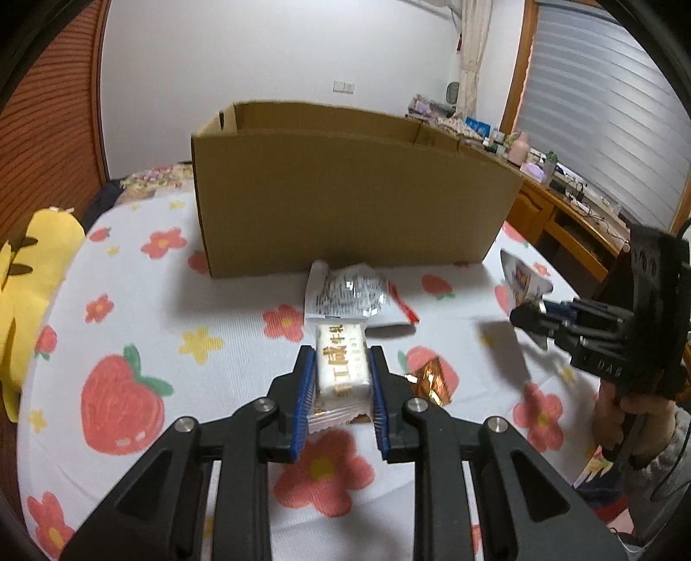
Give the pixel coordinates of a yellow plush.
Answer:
(30, 281)

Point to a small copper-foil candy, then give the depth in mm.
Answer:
(432,380), 149 mm

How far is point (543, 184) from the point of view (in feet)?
3.666

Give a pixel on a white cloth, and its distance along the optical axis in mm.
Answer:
(130, 302), 171 mm

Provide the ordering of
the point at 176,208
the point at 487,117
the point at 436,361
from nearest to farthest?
the point at 436,361 → the point at 176,208 → the point at 487,117

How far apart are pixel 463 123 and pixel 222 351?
2.199m

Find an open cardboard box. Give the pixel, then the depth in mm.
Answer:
[346, 194], 186 mm

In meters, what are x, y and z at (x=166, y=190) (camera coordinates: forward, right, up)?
(0.831, -0.701, 0.382)

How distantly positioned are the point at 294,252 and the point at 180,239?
0.137m

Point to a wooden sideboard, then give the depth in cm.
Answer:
(562, 212), 97.3 cm

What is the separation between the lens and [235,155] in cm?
14.2

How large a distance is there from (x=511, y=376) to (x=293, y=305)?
19.0 centimetres

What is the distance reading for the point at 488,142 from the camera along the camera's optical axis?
147.0 cm

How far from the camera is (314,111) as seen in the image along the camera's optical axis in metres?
0.320

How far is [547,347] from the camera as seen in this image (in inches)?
8.32

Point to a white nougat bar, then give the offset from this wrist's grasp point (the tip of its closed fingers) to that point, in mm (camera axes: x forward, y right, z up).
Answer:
(343, 367), offset (-23, 0, 1)

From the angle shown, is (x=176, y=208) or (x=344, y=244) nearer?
(x=344, y=244)

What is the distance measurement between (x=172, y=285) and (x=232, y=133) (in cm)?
13.7

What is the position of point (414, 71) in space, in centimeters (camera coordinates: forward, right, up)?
(164.0, 60.4, 182.2)

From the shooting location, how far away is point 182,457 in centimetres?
5.0

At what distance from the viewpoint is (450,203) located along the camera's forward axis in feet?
0.711

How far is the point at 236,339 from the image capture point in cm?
17.2

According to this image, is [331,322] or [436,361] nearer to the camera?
[436,361]
